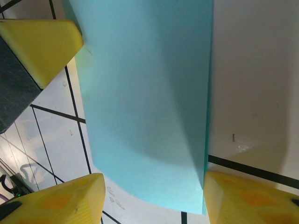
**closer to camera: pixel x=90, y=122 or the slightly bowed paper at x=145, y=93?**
slightly bowed paper at x=145, y=93

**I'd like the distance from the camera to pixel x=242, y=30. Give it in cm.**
6.3

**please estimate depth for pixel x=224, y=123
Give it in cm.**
7.8

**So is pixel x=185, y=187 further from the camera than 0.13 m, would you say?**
No.

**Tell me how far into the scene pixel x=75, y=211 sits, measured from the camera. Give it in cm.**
6.2

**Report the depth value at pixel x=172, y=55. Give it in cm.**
8.3

